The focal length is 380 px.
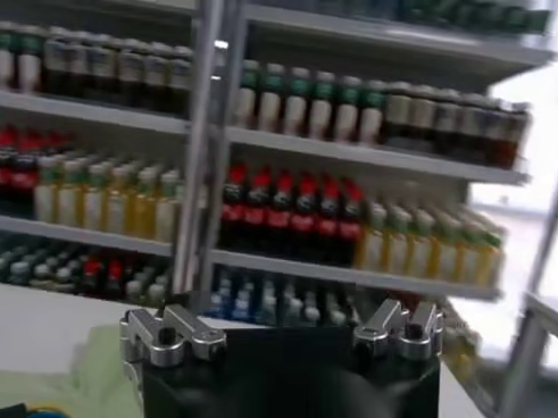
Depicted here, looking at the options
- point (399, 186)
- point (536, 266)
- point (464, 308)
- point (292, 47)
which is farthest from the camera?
point (464, 308)

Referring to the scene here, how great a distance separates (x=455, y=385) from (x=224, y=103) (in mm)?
818

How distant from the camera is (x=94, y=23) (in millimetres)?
1306

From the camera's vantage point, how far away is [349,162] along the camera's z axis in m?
1.397

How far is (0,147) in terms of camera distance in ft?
3.521

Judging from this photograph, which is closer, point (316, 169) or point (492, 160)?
point (492, 160)

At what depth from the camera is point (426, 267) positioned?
3.731ft

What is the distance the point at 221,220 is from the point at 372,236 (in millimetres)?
446

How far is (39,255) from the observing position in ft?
4.014

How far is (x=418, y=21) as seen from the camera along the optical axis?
110.2 cm

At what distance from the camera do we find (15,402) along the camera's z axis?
36.2cm

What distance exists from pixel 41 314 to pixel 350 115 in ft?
2.912

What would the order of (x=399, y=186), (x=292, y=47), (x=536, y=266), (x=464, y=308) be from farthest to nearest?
(x=464, y=308)
(x=399, y=186)
(x=292, y=47)
(x=536, y=266)

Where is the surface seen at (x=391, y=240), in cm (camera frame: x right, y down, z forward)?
(33.0, 9.2, 111.6)

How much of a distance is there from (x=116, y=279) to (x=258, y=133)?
24.04 inches

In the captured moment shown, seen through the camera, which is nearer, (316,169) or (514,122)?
(514,122)

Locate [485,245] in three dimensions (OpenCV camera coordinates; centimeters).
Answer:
(61.5, 11.0, 113.0)

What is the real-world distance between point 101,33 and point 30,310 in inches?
44.94

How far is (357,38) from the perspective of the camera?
3.605 ft

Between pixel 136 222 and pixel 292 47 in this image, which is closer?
pixel 136 222

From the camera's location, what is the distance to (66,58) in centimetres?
105.4

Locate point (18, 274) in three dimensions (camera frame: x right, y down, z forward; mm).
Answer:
(-797, 200, 1121)

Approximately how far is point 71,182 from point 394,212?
37.89 inches
